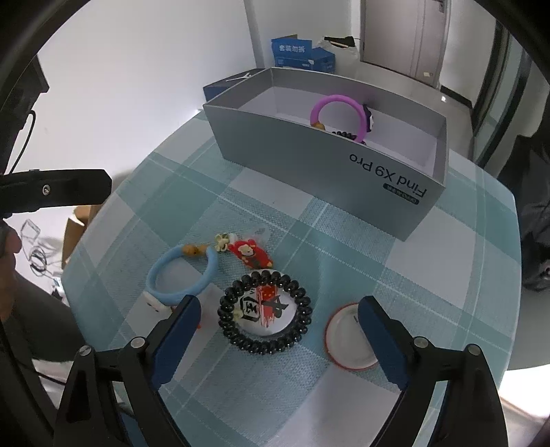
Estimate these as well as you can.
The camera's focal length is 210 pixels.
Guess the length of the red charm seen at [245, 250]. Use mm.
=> 27 mm
